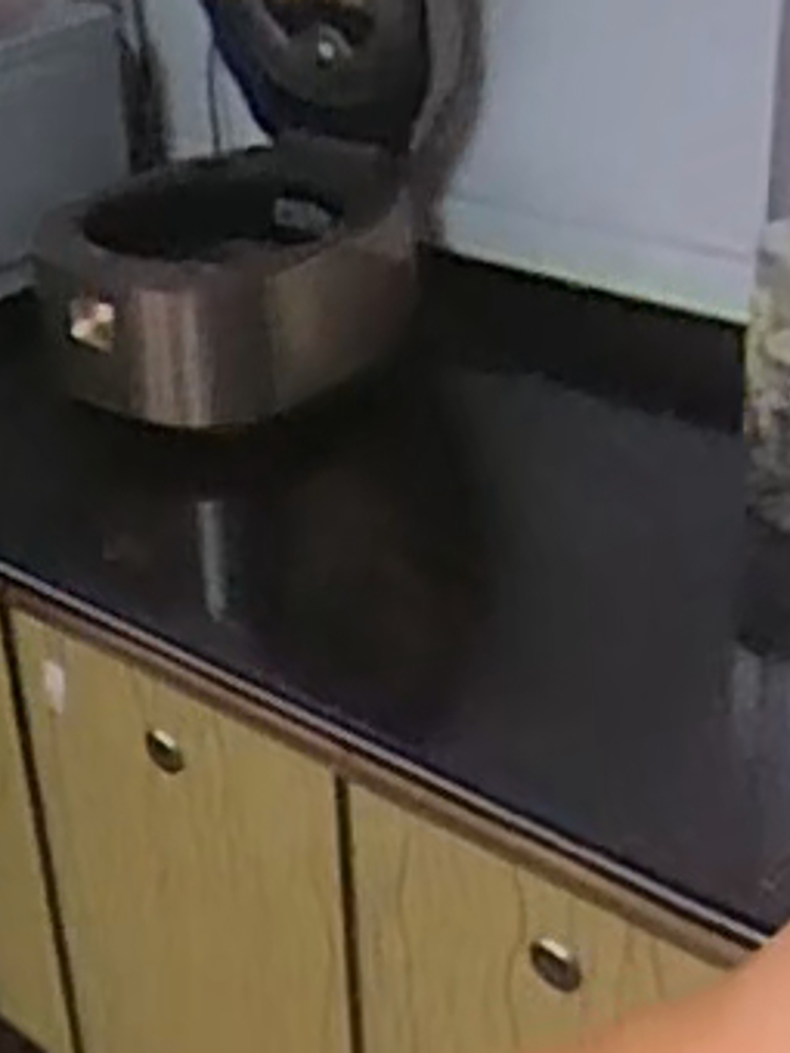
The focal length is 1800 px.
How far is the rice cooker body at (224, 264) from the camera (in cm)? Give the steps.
Edges: (35, 282), (417, 282)
Physical span ≈ 33.9 cm
Span in pixels = 417 - 35 = 382 px
Distance from the camera = focal length × physical span / span in pixels = 1800 × 33.9 / 382 = 159.7 cm
